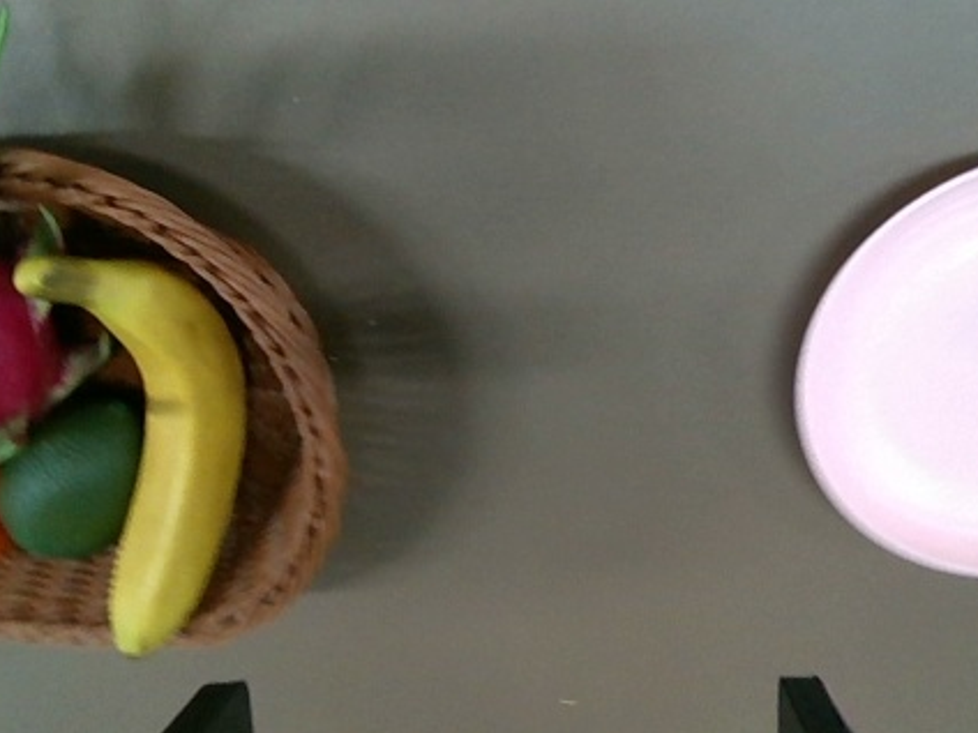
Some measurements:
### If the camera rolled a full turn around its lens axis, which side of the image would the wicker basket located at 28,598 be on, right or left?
left

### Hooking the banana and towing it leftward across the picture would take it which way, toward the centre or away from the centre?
away from the centre

